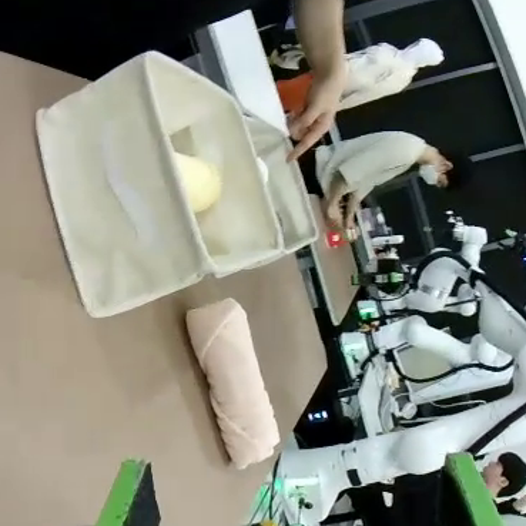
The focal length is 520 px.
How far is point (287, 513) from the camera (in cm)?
114.9
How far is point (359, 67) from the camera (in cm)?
298.6
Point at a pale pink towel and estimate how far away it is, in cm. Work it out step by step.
Pixel: (217, 325)
Endpoints: (211, 304), (257, 462)
Size in pixels = sqrt((257 - 211)**2 + (462 - 304)**2) = 165 px
Physical size ~ 20.6 cm
Distance from the camera = focal length * physical size / size in pixels = 520 * 20.6 / 165 = 64.9 cm
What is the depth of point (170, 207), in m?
0.42
